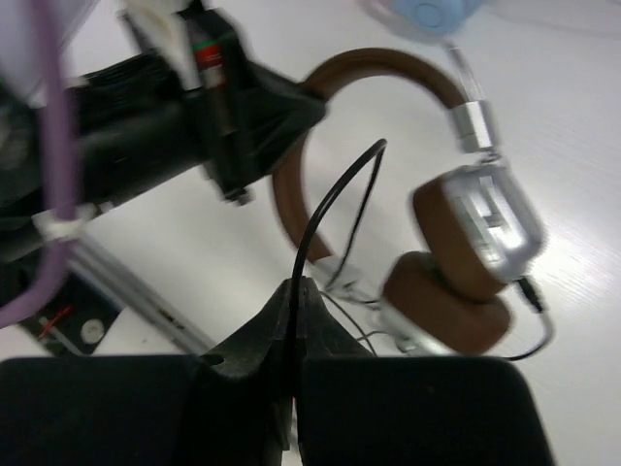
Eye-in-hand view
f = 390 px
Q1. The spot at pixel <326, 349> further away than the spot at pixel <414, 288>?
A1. No

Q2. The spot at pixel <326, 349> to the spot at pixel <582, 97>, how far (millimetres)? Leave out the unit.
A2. 454

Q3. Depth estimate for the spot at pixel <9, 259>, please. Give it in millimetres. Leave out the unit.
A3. 172

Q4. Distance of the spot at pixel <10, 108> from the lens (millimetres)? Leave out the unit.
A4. 116

